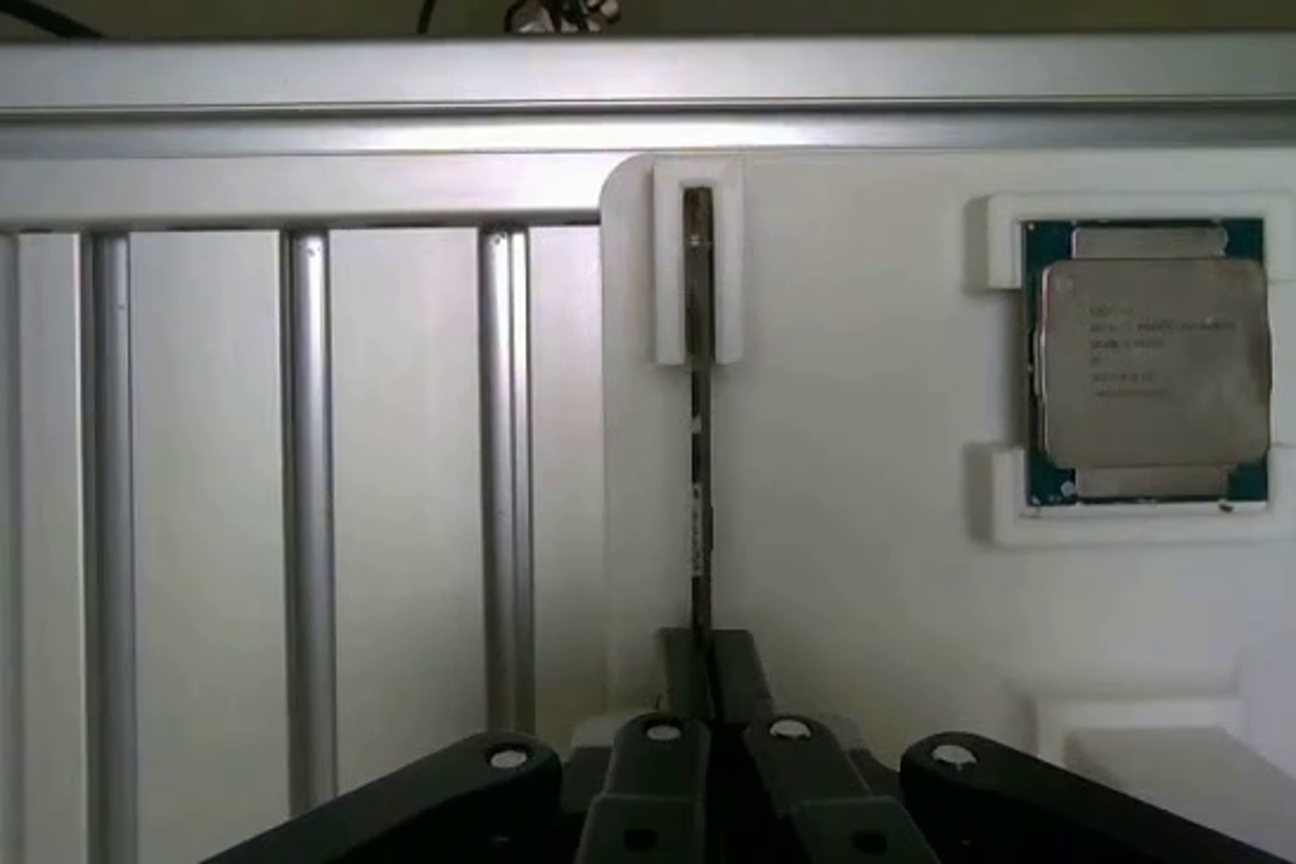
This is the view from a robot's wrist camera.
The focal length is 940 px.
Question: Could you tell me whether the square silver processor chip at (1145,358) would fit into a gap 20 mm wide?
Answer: No

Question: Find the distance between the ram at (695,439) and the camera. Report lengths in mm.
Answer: 176 mm

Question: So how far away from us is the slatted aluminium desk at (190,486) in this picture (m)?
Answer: 0.184 m

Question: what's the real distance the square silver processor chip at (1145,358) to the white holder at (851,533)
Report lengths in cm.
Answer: 6.2 cm

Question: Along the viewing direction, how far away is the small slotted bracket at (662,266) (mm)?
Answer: 157 mm

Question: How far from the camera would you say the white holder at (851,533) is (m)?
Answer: 0.178 m

